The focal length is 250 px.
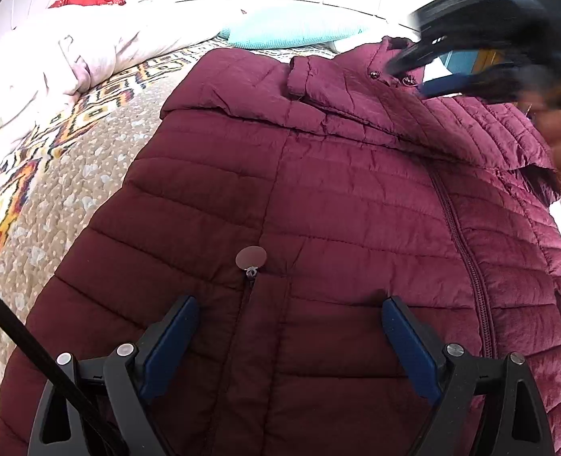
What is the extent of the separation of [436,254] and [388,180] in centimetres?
6.9

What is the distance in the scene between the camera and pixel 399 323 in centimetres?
9.0

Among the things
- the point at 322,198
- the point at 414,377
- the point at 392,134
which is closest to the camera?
the point at 414,377

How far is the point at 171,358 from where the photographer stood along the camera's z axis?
77 mm

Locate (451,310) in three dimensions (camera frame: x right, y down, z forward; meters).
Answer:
(0.099, 0.048, 0.113)

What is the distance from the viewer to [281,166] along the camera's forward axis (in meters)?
0.171

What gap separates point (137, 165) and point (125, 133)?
114 millimetres

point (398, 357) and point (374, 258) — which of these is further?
point (374, 258)

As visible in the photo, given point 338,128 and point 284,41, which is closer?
point 338,128

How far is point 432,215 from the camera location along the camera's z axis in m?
0.157

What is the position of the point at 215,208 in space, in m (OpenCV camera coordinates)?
(-0.038, -0.011, 0.140)

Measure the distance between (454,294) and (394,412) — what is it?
7.8cm

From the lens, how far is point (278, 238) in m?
0.134

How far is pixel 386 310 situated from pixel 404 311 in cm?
1.3

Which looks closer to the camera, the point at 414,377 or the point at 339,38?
the point at 414,377

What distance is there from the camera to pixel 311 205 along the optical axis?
0.150 m

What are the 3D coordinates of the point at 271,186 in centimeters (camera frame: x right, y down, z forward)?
(-0.6, -2.7, 15.7)

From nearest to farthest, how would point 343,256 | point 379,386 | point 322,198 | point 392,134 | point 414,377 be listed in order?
point 414,377 < point 379,386 < point 343,256 < point 322,198 < point 392,134

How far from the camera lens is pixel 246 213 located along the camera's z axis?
0.142 meters

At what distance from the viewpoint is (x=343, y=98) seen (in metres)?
0.205

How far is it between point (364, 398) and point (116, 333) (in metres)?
0.115

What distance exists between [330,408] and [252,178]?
0.139m

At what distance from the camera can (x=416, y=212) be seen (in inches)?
6.15
